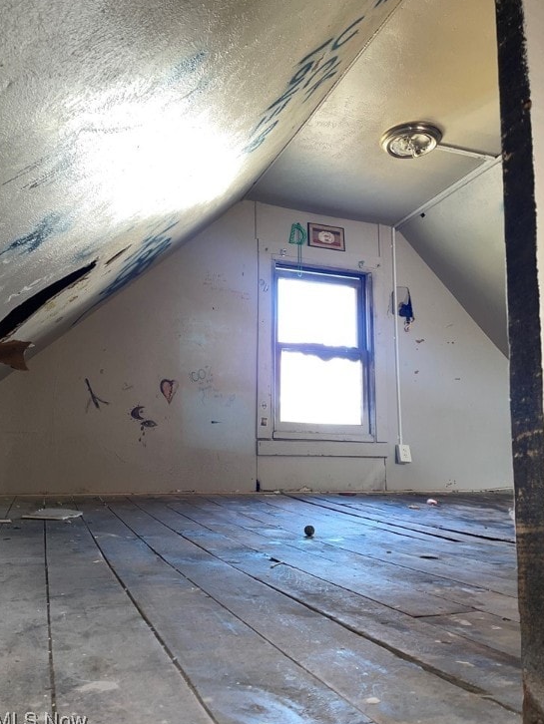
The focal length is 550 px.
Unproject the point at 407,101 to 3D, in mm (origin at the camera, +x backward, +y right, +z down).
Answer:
(-3148, 781, -1501)

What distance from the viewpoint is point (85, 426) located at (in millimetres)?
3779

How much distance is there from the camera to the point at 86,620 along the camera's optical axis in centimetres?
111

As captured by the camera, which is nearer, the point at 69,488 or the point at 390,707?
the point at 390,707

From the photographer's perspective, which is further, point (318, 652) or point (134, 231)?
point (134, 231)

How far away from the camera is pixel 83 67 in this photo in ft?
2.58

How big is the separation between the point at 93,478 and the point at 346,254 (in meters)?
2.71

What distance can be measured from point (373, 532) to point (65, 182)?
6.07 feet

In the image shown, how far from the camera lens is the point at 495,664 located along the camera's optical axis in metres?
0.92

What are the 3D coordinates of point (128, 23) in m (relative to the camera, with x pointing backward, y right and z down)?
(-0.77, -0.20, -0.47)

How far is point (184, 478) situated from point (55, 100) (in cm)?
338

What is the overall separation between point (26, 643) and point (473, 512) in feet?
9.07

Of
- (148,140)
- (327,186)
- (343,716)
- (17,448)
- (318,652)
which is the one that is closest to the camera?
(343,716)

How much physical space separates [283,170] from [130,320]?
1562mm

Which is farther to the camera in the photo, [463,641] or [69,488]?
[69,488]

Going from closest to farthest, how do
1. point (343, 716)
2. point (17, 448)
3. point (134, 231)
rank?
point (343, 716), point (134, 231), point (17, 448)

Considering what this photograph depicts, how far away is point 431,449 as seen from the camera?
186 inches

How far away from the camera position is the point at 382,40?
2653 millimetres

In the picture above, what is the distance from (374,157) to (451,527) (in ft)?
8.21

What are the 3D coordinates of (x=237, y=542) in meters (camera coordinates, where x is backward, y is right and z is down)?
(-2.04, -0.13, 0.67)

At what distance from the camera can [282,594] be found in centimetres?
134

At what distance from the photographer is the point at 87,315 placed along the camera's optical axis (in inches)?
151

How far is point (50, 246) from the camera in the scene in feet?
5.06
